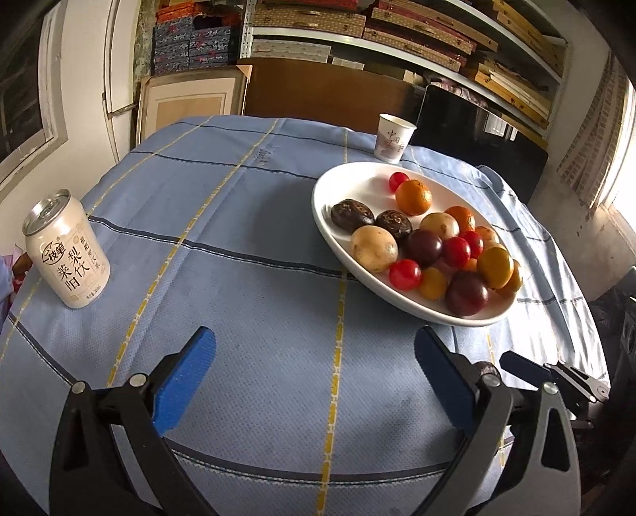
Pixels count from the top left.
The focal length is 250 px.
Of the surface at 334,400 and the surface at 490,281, the surface at 490,281 is higher.
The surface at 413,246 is 0.03 m above the tabletop.
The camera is 0.16 m above the tabletop.
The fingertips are 0.05 m off the tabletop.
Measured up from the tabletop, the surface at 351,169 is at 0.03 m.
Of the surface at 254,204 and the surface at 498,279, the surface at 254,204 is lower.
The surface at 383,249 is 0.04 m above the tabletop.
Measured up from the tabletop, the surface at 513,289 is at 0.04 m.
